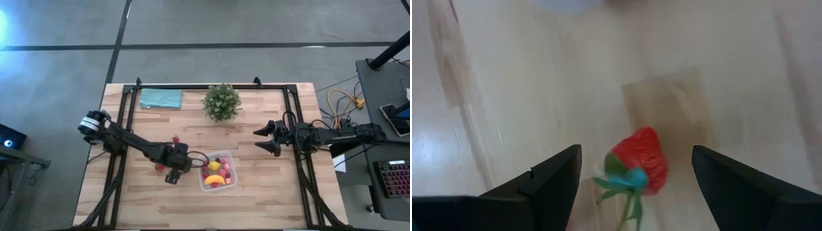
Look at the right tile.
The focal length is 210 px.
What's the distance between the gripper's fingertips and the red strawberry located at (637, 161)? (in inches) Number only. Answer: 0.5
